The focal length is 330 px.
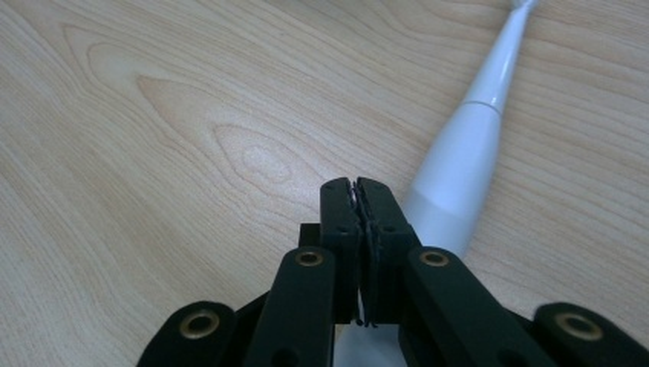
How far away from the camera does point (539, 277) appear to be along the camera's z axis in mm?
112

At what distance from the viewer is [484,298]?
0.188ft

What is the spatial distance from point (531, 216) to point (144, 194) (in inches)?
6.09

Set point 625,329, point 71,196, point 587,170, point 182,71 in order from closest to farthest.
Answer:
1. point 625,329
2. point 587,170
3. point 71,196
4. point 182,71

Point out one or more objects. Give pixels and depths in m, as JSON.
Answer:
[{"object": "toothbrush", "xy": [467, 153], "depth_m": 0.122}]

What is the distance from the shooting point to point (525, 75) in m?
0.142

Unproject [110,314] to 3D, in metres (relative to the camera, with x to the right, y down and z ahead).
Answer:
(-0.081, 0.050, 0.125)

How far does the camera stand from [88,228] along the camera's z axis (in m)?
0.140

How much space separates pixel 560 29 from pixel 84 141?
0.744ft

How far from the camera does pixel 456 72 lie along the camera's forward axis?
147 mm

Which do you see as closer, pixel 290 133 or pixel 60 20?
pixel 290 133

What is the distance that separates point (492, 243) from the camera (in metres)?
0.118

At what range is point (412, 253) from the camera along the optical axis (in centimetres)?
7.1

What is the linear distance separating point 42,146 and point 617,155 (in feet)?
0.822

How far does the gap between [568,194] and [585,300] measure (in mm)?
37

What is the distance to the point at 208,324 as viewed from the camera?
0.056 metres

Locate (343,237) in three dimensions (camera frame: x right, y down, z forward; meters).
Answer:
(0.004, 0.012, 0.076)

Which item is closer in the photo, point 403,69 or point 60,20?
point 403,69
